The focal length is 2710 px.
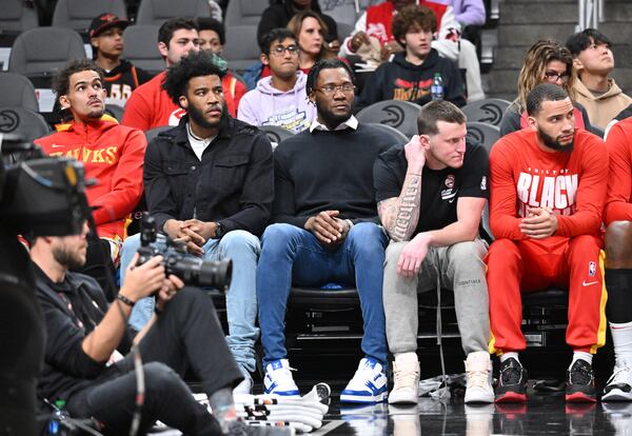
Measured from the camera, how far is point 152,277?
28.5 ft

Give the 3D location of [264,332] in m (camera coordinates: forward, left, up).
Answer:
(12.66, 0.24, -0.53)

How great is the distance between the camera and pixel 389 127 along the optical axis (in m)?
14.6

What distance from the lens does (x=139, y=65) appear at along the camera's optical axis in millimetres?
20828

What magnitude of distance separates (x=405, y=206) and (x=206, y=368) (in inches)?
150

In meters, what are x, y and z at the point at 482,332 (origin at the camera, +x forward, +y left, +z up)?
(12.24, -0.75, -0.52)

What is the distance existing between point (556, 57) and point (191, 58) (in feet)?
6.79

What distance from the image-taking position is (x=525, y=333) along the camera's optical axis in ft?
45.7

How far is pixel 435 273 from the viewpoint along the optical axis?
42.0 ft

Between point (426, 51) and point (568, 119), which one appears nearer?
point (568, 119)

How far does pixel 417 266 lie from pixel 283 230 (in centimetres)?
85

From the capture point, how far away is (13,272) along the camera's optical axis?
7.77 metres

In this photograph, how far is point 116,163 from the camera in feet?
47.2

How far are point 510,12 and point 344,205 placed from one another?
8.67 meters

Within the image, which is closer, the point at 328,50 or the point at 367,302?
the point at 367,302

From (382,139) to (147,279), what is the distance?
206 inches

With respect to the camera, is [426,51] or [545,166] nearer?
[545,166]

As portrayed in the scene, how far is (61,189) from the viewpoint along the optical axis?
759 cm

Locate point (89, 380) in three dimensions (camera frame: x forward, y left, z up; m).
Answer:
(8.90, 0.75, -0.53)

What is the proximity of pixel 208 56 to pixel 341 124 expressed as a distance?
2.51ft

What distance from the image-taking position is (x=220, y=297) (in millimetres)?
13219
